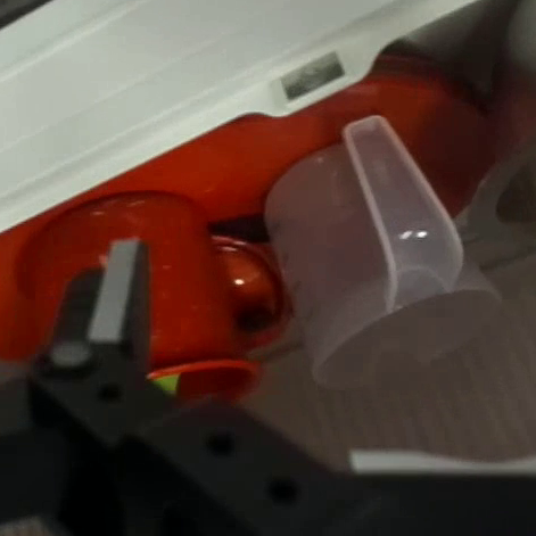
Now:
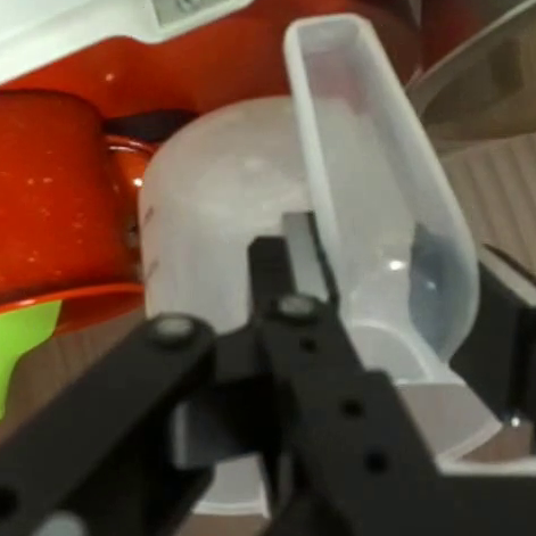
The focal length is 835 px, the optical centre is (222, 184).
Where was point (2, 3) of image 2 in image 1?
[151, 92]
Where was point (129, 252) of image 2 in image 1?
[240, 336]
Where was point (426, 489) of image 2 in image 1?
on the gripper
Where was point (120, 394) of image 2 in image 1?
on the gripper
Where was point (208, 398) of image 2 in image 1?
on the gripper
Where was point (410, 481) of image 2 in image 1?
on the gripper
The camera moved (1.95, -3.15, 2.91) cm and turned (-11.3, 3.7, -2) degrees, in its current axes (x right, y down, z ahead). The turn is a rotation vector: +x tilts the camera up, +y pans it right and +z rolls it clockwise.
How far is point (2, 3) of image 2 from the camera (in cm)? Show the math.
Same point in image 1: (151, 92)
Lens distortion: small
Without the rotation = (151, 92) rotated by (11.3, -3.7, 2) degrees = (98, -86)
Parallax in x = 98 - 2 = 96 px
Pixels from centre = 98 - 222 = -124 px
Depth = (focal length * move right - pixels from centre * move ahead) / parallax = (835 * 1.95 - (-124) * 2.91) / 96 = (1628.25 - (-360.84)) / 96 = 1989.09 / 96 = 20.7 cm
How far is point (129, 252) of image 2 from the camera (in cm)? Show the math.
Same point in image 1: (240, 336)
Lens distortion: small
Without the rotation = (240, 336) rotated by (11.3, -3.7, 2) degrees = (184, 169)
Parallax in y = 169 - 252 = -83 px
Pixels from centre = 169 - 184 = -15 px
Depth = (focal length * move down - pixels from centre * move ahead) / parallax = (835 * (-3.15) - (-15) * 2.91) / (-83) = (-2630.25 - (-43.65)) / (-83) = -2586.6 / (-83) = 31.2 cm
